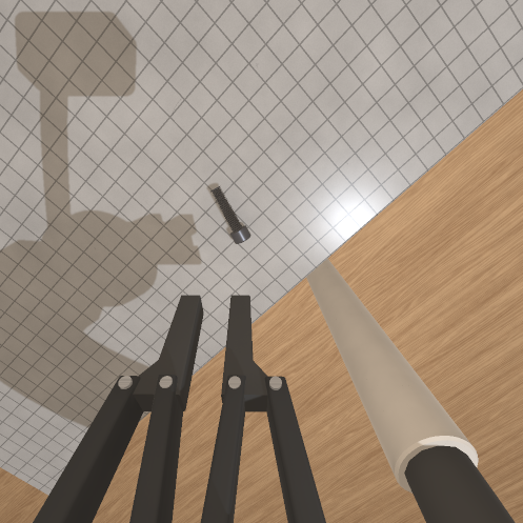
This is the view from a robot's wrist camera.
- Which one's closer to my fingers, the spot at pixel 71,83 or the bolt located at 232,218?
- the bolt located at 232,218
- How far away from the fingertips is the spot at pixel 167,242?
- 12.7 centimeters
